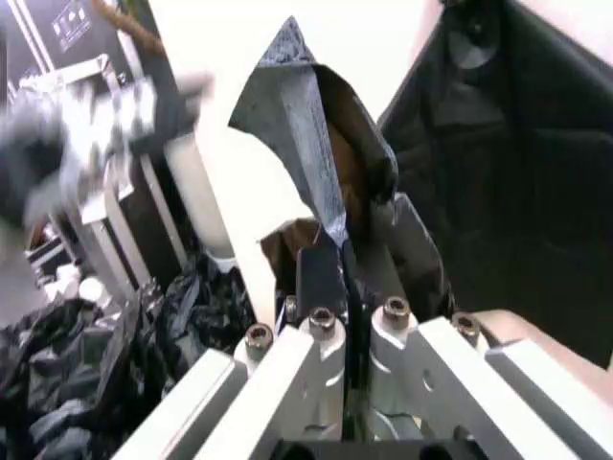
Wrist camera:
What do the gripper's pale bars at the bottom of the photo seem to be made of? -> They seem to be made of metal.
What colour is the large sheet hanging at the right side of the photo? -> Black
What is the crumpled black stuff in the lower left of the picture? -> Black plastic, like bin bags
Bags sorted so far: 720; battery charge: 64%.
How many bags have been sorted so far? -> 720 bags
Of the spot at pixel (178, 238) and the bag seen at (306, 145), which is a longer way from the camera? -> When the spot at pixel (178, 238) and the bag seen at (306, 145) are compared by camera distance, the farther is the spot at pixel (178, 238).
